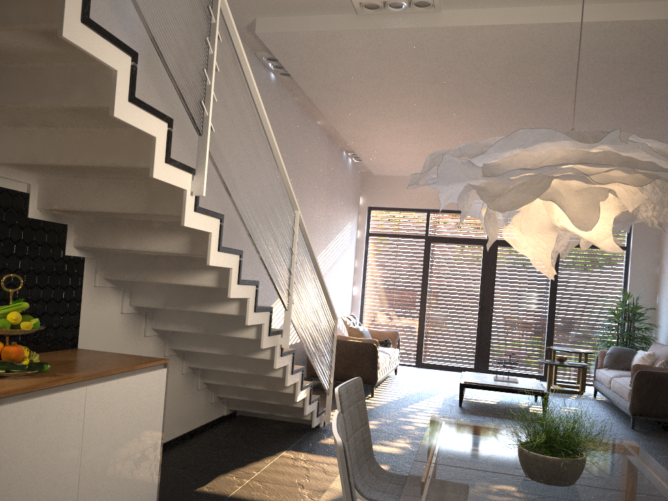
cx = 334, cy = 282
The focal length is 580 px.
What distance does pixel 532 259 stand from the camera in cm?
210

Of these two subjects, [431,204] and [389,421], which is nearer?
[389,421]

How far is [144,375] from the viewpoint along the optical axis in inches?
118

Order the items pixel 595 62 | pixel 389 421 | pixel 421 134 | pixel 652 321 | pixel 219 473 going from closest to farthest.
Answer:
pixel 219 473 < pixel 595 62 < pixel 389 421 < pixel 421 134 < pixel 652 321

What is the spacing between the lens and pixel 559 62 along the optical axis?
16.2 feet

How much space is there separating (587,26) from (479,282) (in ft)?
21.3

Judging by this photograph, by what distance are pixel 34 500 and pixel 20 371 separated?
1.69ft

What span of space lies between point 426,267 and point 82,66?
8782 mm

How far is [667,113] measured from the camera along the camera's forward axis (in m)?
5.99

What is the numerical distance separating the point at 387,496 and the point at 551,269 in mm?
1241

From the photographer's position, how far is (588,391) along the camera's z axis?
363 inches

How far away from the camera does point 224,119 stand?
2.92m

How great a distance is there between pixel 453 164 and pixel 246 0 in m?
3.34

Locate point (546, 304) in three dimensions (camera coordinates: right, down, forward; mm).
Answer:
(3738, 398, 10137)

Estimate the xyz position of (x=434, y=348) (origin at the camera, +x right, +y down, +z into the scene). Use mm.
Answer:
(1835, 1205, 10587)

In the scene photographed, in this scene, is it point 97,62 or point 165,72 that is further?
point 165,72

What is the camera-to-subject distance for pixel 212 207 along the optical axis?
4.96 meters

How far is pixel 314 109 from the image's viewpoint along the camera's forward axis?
7203mm

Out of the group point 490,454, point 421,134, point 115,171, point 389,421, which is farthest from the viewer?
point 421,134

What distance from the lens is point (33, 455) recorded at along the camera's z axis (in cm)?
226

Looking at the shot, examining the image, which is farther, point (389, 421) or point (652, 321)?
point (652, 321)

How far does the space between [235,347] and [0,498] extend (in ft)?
7.31

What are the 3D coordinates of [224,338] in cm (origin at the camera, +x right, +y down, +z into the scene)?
(-81, 42, 429)
